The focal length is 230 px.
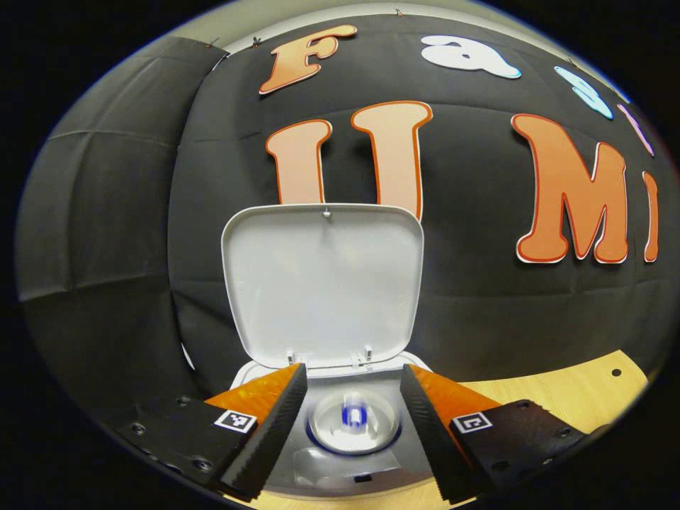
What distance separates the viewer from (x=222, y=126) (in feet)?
1.513

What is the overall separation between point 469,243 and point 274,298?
0.322 metres

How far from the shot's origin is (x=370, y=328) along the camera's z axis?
10.12 inches

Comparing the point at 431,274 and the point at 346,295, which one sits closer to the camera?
the point at 346,295

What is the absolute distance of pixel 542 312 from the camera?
1.053 feet

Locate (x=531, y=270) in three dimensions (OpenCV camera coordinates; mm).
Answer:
(356, 31, 312)

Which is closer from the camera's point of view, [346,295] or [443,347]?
[346,295]

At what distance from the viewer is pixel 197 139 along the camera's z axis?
459 mm

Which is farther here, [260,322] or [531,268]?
[531,268]

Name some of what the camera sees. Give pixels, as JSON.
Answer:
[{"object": "bin", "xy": [352, 476]}]

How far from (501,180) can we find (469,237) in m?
0.132

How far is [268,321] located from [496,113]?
1.749ft

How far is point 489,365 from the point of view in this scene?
1.303ft

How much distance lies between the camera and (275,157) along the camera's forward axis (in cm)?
44.1

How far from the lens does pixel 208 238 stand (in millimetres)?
487

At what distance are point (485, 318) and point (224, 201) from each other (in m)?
0.640

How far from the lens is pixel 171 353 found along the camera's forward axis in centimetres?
44.4

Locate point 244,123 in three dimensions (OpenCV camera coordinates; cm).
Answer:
(-25.3, -38.8, 46.2)
